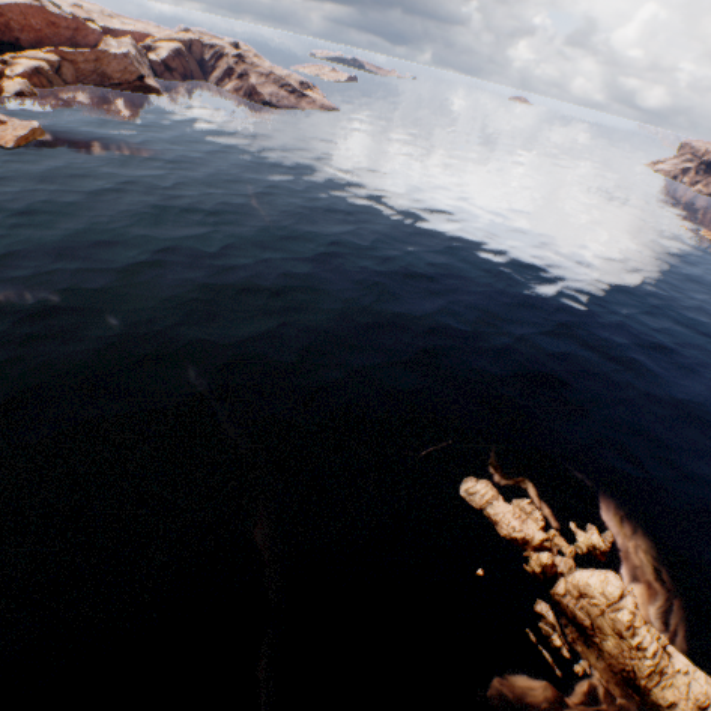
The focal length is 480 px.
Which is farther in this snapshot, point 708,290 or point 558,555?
point 708,290

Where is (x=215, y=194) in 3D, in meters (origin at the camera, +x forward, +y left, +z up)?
(65.36, 19.05, 21.94)

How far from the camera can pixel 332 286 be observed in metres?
50.6

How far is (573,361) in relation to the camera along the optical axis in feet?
158

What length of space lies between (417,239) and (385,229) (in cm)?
473

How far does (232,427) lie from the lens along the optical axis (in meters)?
31.5

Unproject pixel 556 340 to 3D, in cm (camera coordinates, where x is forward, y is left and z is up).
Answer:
(5101, -2130, 162)

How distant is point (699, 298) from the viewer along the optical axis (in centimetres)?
7123

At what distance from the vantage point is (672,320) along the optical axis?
2442 inches

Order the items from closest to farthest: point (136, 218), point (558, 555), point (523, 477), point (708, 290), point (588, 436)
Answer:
point (558, 555) → point (523, 477) → point (588, 436) → point (136, 218) → point (708, 290)

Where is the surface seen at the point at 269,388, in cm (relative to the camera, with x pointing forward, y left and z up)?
(3535, 631, -241)

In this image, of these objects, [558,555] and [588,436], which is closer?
[558,555]

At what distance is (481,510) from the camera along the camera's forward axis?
3011cm

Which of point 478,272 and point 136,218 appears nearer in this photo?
point 136,218

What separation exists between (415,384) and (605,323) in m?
30.6

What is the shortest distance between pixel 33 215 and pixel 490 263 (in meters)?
54.0

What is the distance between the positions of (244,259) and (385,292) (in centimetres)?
1557

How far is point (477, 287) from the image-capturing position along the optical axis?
57.9 metres

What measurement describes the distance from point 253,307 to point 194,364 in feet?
32.9

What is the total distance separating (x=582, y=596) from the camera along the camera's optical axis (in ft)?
83.1

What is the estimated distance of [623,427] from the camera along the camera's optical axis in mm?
40531

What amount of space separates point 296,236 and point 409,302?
17.9 m

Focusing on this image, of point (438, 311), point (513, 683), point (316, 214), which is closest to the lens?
point (513, 683)
